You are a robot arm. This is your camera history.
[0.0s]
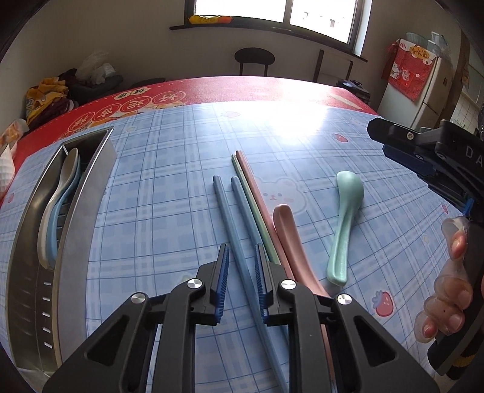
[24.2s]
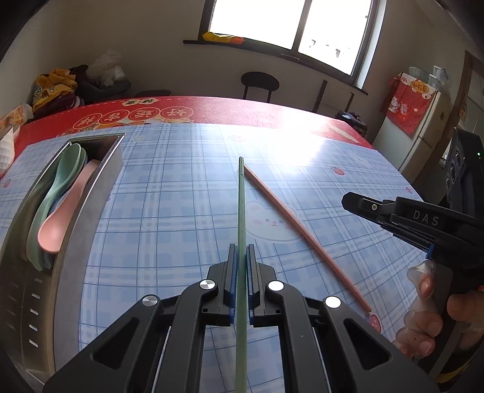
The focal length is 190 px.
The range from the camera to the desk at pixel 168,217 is 6.4 inches.
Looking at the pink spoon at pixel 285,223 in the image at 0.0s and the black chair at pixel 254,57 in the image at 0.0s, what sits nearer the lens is the pink spoon.
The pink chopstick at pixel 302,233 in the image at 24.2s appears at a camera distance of 6.9 inches.
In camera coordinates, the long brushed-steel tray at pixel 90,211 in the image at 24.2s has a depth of 4.7 inches.
